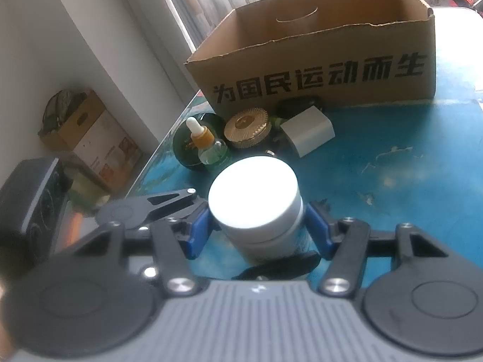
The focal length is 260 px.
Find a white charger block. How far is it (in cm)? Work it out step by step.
Position in the image: (310, 128)
Opposite edges: (290, 141), (327, 118)
Apparent size = sqrt((327 - 290)^2 + (141 - 118)^2) = 44 px
Real size ≈ 5.1 cm
Depth = focal length * real size / apparent size = 260 * 5.1 / 44 = 30.1 cm
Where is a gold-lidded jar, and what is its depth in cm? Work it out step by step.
Position in the image: (249, 126)
Opposite edges: (224, 136), (269, 121)
Apparent size = sqrt((269 - 224)^2 + (136 - 121)^2) = 47 px
Real size ≈ 5.7 cm
Depth = focal length * real size / apparent size = 260 * 5.7 / 47 = 31.5 cm
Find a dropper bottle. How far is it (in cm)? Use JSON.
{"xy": [214, 153], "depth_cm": 28.2}
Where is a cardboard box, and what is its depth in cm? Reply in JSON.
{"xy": [355, 40], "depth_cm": 25.0}
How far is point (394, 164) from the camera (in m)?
0.247
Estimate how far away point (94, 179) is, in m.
1.258
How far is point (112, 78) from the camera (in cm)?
107.0
